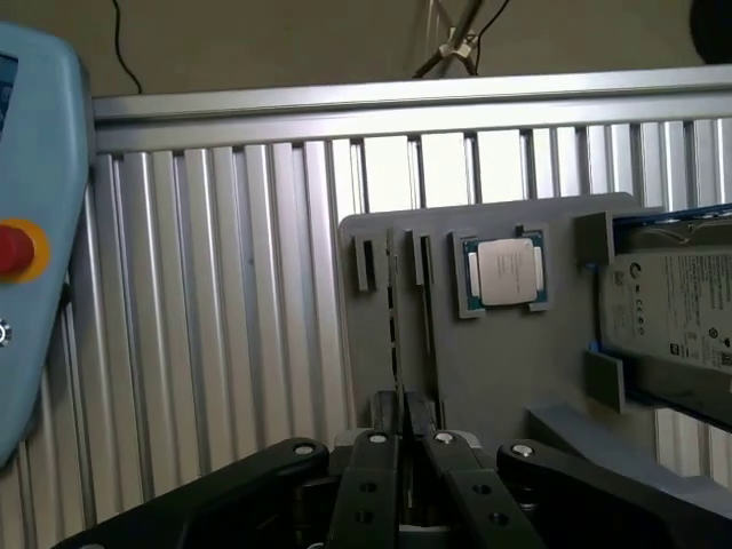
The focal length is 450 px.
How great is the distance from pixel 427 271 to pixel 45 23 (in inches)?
49.99

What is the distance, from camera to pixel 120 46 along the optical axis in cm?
106.6

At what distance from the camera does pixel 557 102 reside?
1.039 ft

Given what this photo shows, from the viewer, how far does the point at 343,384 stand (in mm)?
309

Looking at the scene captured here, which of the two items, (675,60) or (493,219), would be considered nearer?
(493,219)

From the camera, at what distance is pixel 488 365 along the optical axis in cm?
30.7

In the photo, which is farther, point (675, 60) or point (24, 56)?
point (675, 60)

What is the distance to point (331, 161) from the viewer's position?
0.307 m

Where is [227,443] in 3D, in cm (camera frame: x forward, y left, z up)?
(30.6, 9.4, -11.2)

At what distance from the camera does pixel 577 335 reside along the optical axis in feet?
1.017

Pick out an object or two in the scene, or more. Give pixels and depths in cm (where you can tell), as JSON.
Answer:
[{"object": "ram", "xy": [396, 343]}, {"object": "blue teach pendant", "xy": [34, 230], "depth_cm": 25.3}, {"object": "grey parts fixture", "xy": [492, 376], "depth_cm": 30.7}, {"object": "processor chip", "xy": [507, 272], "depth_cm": 29.2}]

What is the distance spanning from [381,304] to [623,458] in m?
0.160

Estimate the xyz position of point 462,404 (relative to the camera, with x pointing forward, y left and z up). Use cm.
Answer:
(30.6, -6.6, -8.5)

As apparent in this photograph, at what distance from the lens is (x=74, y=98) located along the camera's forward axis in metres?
0.255

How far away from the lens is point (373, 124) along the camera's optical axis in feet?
1.010

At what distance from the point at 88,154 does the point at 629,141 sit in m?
0.358

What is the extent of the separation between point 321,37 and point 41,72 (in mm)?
964

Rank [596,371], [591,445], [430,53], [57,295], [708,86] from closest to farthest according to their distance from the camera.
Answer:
[591,445] → [57,295] → [596,371] → [708,86] → [430,53]
